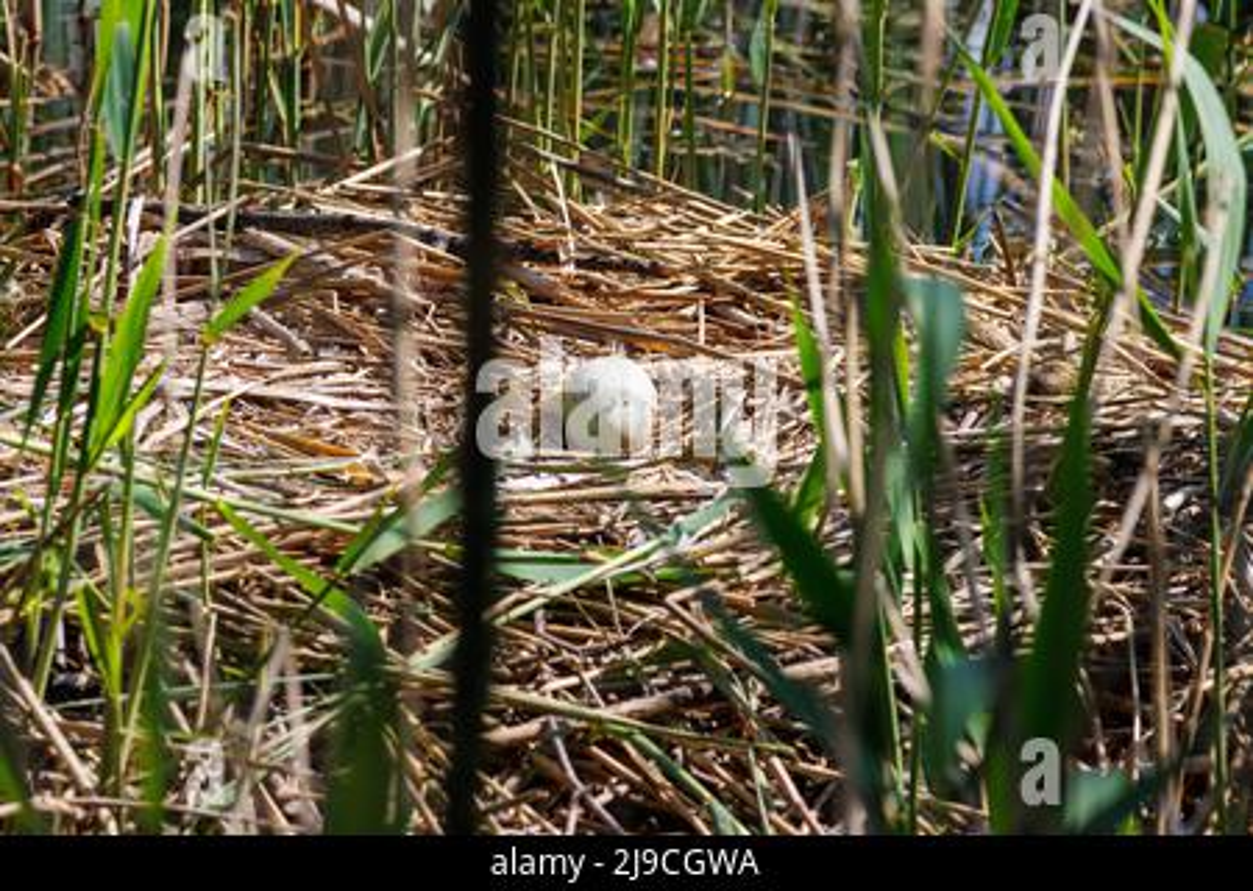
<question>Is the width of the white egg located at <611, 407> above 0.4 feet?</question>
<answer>nope</answer>
